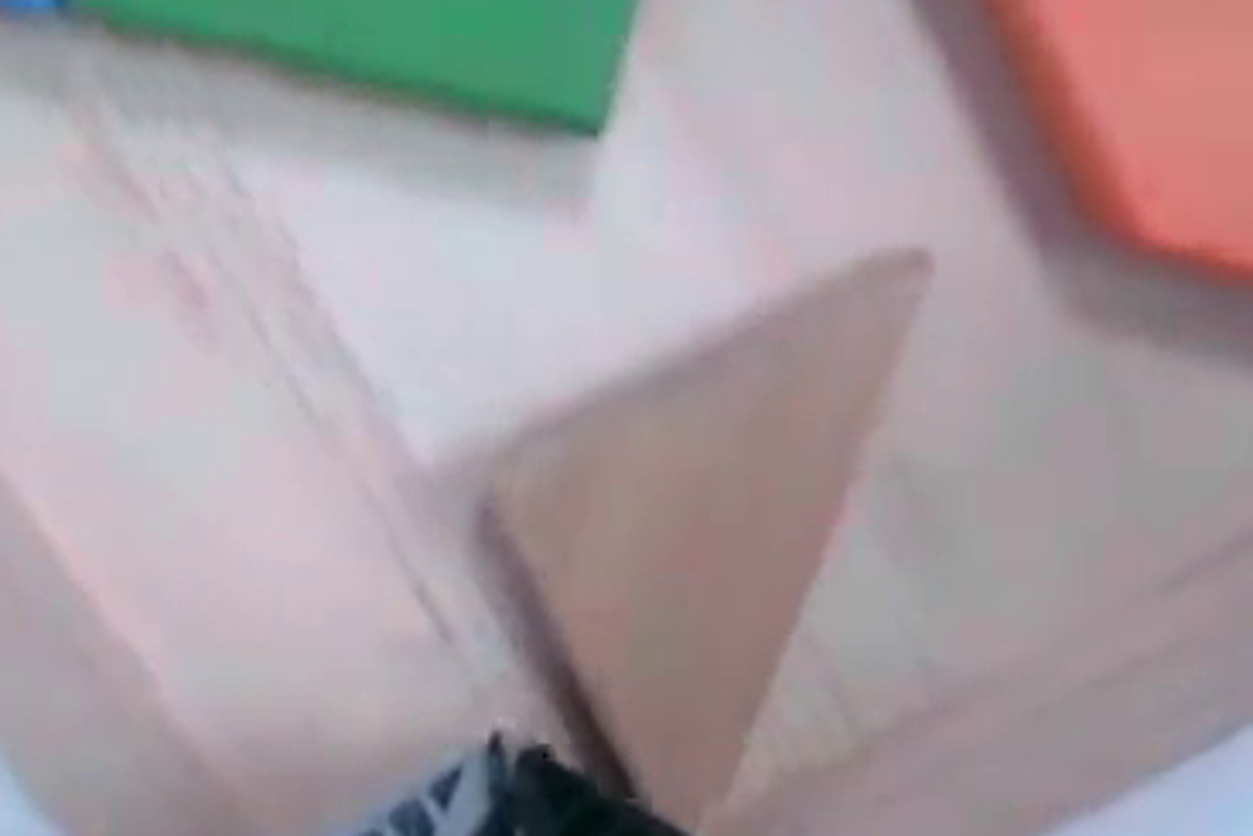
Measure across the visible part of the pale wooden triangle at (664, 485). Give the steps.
Real span ≈ 2.5 cm
Endpoints: (523, 430), (825, 549)
Span in the image = √((825 − 523)² + (549 − 430)²) = 325 px
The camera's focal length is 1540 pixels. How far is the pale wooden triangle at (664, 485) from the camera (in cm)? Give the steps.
Depth = focal length × real span ÷ span in the image = 1540 × 2.5 ÷ 325 = 11.8 cm
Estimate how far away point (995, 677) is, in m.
0.121
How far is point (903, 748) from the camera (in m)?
0.120
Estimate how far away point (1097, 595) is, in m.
0.120
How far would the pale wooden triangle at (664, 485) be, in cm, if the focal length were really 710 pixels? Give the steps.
Depth = focal length × real span ÷ span in the image = 710 × 2.5 ÷ 325 = 5.5 cm
